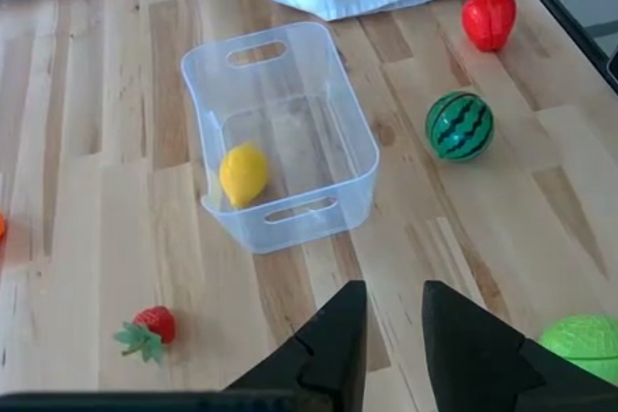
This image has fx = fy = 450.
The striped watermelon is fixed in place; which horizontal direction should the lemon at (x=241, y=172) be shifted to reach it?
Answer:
right
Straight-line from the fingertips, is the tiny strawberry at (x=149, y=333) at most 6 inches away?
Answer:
no
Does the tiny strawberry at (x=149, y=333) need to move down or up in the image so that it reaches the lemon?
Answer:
up
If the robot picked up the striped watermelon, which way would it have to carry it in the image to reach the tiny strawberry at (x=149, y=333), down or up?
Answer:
down
